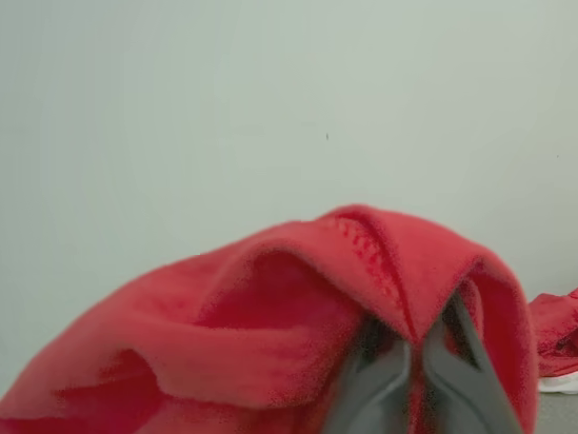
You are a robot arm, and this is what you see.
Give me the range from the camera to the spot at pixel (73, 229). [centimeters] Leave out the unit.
63.6
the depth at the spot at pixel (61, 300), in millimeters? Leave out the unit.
645
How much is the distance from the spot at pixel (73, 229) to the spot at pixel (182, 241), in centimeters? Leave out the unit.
12.1
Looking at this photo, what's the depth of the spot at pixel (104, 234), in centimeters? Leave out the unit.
65.1
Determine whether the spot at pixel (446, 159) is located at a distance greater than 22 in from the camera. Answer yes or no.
yes
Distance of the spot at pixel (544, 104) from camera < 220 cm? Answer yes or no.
yes
